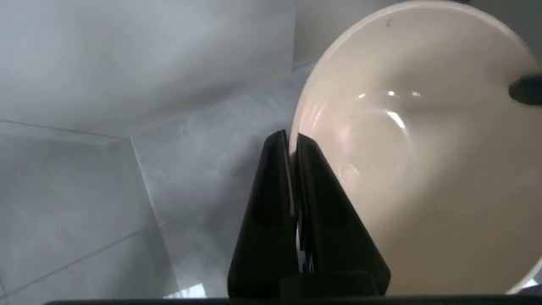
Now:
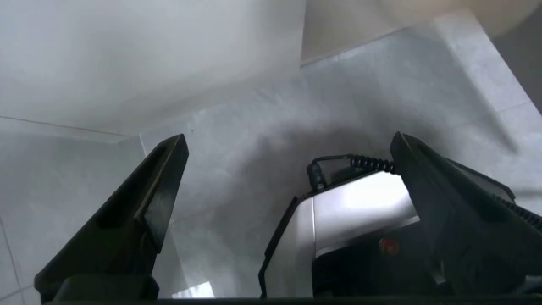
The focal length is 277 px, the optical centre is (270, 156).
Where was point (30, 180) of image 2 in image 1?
[17, 183]
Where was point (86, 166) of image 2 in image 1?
[76, 168]
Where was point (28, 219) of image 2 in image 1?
[15, 223]
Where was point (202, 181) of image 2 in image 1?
[194, 183]
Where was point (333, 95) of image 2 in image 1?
hidden
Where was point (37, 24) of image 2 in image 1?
[27, 27]
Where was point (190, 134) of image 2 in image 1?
[182, 136]
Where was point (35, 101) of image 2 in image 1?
[23, 103]
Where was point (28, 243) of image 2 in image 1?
[15, 248]
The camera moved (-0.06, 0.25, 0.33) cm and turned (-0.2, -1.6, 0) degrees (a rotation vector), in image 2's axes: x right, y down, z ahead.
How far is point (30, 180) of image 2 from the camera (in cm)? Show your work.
In image 1: (17, 183)
Lens distortion: small
Corrected for the turn = (17, 183) rotated by (0.2, 1.6, 0) degrees = (31, 181)
Disparity in x = 31 - 30 = 1 px, too small to triangulate
Estimated depth ≈ 38.2 cm
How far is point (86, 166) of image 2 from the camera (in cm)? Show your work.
In image 1: (76, 168)
Lens distortion: small
Corrected for the turn = (76, 168) rotated by (0.2, 1.6, 0) degrees = (87, 167)
Disparity in x = 87 - 86 = 1 px, too small to triangulate
Estimated depth ≈ 50.1 cm
